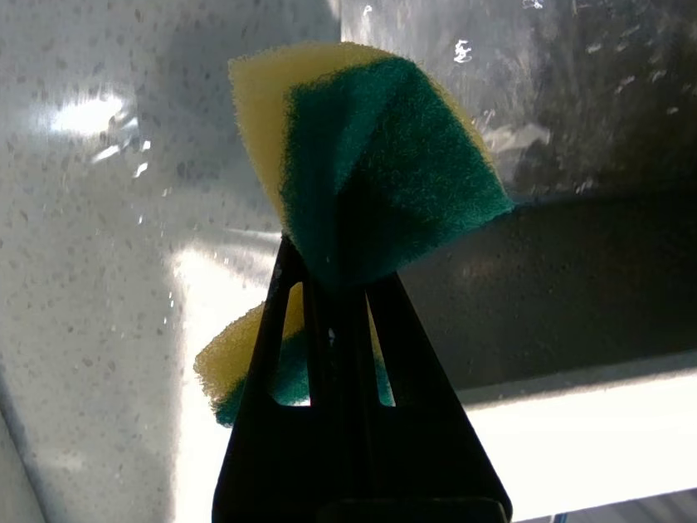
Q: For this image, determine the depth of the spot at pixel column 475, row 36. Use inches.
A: roughly 17 in
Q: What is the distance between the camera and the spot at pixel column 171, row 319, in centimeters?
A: roughly 22 cm
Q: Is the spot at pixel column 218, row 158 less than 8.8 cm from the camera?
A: no
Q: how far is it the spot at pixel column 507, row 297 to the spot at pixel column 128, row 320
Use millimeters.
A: roughly 258 mm
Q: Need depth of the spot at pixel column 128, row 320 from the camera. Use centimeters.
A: roughly 22 cm
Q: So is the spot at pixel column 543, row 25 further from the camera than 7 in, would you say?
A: yes
